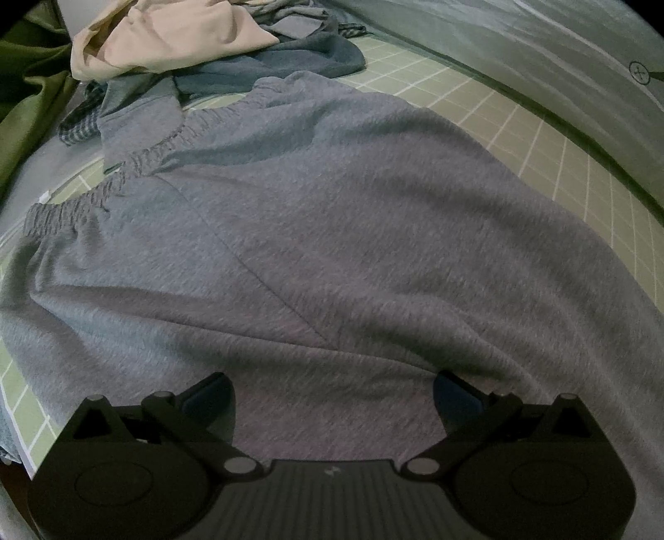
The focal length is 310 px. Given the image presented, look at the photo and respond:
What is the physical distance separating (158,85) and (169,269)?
253 millimetres

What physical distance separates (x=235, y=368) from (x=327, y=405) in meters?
0.048

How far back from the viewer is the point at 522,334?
0.478ft

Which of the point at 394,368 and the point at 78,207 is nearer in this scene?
the point at 394,368

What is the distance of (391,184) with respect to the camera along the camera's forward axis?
0.192 m

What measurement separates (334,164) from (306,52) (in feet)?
0.716

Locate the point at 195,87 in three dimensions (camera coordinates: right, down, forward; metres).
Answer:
(-0.157, -0.237, 0.258)

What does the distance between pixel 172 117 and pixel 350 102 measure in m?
0.182

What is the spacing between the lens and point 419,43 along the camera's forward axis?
329 mm

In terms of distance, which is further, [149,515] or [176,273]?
[176,273]

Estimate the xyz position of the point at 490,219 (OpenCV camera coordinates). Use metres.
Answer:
(0.103, -0.052, 0.179)

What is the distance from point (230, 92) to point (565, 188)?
0.367m

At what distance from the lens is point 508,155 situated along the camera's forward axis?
0.235 m

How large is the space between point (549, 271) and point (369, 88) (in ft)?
0.854

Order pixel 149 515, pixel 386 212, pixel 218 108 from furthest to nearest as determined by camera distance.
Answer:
pixel 218 108 > pixel 386 212 > pixel 149 515

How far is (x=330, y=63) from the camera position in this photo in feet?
0.927

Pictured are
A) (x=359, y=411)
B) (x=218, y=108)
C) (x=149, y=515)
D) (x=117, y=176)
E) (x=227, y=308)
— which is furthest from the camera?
(x=218, y=108)

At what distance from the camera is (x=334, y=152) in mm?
210

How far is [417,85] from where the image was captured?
0.943ft

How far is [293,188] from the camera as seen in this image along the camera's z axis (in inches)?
7.76

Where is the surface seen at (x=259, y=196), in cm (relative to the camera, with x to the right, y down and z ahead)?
(-5.1, -6.9, 19.6)

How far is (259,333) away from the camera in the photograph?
147 millimetres
